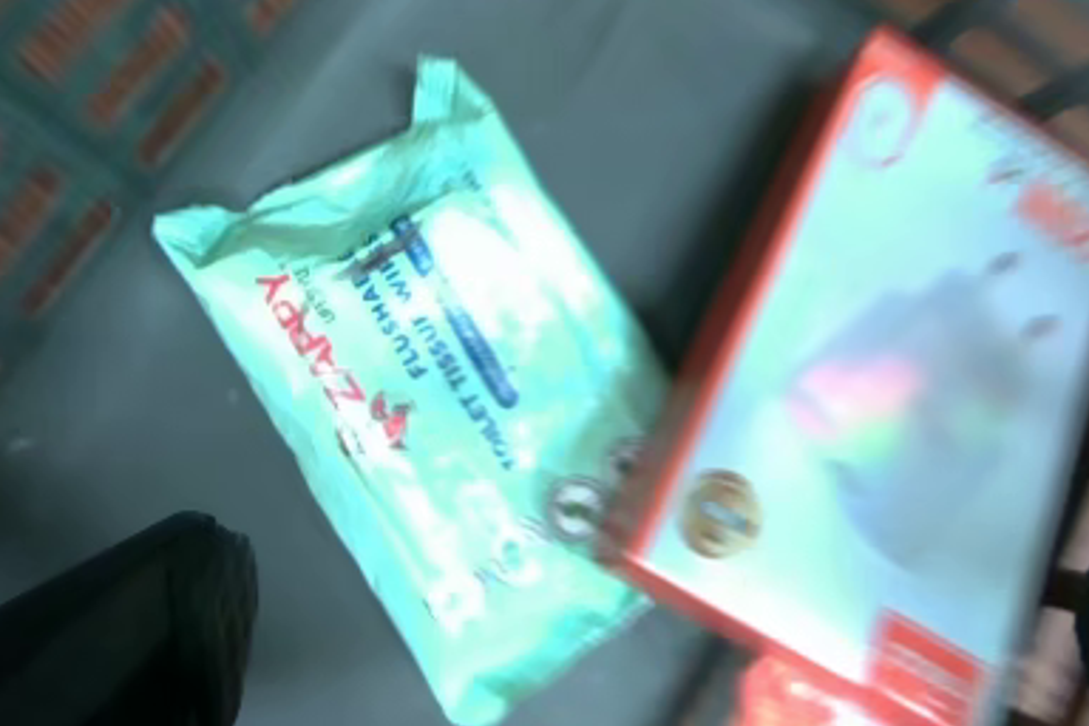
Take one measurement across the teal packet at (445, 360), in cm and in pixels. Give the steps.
True span ≈ 12.3 cm
Endpoints: (328, 168), (610, 631)
Apparent span = √((610 − 328)² + (631 − 168)²) = 542 px
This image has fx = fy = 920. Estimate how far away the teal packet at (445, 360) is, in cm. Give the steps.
Depth = focal length × true span ÷ apparent span = 920 × 12.3 ÷ 542 = 20.9 cm
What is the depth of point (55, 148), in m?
0.157
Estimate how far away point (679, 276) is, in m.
0.235
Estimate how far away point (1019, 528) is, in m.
0.199
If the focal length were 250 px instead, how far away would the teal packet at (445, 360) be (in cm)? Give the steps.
Depth = focal length × true span ÷ apparent span = 250 × 12.3 ÷ 542 = 5.7 cm
